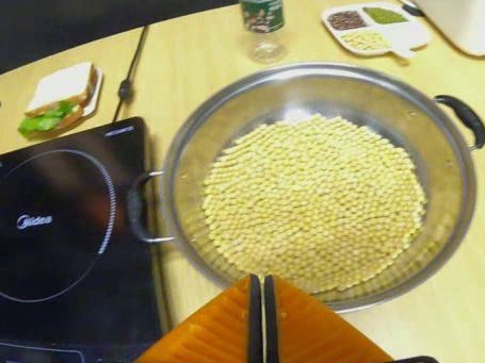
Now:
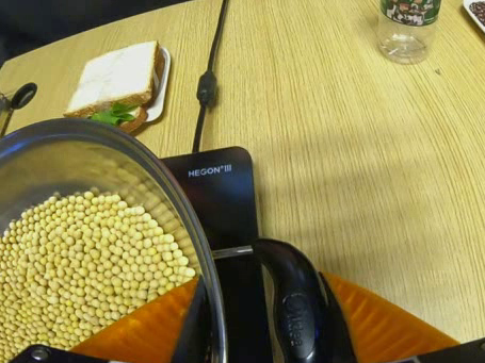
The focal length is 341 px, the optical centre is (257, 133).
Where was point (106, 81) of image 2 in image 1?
[54, 90]
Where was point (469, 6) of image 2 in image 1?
[327, 17]
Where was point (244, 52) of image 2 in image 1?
[155, 65]
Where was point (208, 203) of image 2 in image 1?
[116, 148]
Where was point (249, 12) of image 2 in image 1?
[161, 36]
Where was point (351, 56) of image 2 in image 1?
[228, 62]
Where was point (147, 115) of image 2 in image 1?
[83, 111]
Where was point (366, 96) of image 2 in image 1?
hidden
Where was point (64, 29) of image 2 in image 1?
[20, 59]
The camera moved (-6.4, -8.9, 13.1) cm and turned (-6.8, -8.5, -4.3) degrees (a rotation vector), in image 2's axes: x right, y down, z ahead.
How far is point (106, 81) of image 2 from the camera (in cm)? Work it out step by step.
In image 1: (54, 90)
Lens distortion: too large to triangulate
Estimated depth ≈ 35.1 cm
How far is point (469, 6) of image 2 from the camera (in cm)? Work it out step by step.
In image 1: (327, 17)
Lens distortion: too large to triangulate
Estimated depth ≈ 37.1 cm
